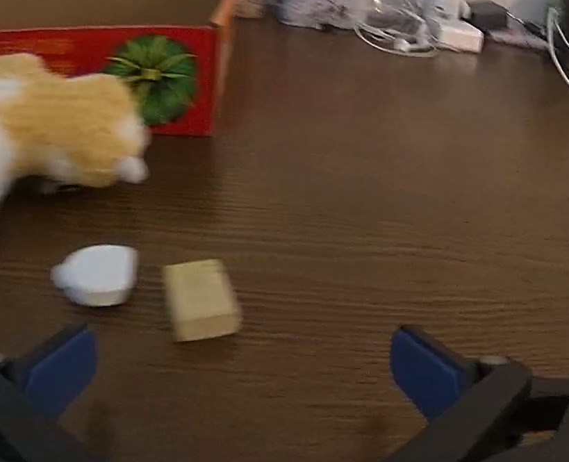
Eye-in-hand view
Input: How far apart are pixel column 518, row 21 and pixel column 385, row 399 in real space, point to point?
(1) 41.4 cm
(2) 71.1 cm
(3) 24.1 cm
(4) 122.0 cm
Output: 2
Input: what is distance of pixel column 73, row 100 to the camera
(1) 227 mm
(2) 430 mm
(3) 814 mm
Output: 1
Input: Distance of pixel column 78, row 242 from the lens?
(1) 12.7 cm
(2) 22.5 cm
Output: 2
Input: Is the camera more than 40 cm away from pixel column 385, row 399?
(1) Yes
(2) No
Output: 2
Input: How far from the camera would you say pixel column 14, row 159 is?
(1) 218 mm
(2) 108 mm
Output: 1
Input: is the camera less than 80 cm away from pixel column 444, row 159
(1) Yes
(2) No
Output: 1
